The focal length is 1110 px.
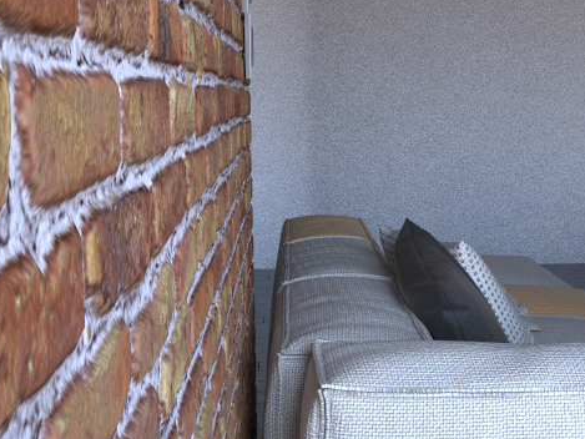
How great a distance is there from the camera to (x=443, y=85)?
21.7 ft

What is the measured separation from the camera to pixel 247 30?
220 cm

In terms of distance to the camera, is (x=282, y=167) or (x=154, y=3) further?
(x=282, y=167)

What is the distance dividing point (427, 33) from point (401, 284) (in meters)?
4.54

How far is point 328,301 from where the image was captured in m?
2.15

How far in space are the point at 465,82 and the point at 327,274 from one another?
14.3 ft

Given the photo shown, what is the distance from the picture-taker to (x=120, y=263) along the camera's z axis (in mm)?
597

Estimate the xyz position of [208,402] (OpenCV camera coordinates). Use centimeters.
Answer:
(-9, 19, 119)

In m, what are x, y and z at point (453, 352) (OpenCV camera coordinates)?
(0.23, 0.19, 1.60)

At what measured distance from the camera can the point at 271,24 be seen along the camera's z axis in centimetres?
658

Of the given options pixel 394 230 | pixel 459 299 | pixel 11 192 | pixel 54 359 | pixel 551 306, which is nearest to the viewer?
pixel 11 192

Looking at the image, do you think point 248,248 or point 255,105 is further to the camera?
point 255,105

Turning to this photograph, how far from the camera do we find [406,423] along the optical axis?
151 cm

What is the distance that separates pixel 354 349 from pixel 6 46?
4.24ft

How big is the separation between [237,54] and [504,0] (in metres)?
4.89

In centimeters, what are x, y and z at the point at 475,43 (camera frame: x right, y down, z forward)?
(110, -106, 659)

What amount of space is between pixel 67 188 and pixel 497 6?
637 centimetres

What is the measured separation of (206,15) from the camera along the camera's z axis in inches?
51.0

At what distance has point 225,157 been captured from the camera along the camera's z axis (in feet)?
5.07

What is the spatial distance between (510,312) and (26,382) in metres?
2.16

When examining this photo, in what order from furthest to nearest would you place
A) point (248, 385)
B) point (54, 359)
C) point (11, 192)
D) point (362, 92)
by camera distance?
point (362, 92)
point (248, 385)
point (54, 359)
point (11, 192)

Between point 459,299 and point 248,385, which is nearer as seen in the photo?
point 459,299

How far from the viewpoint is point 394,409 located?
1511 mm
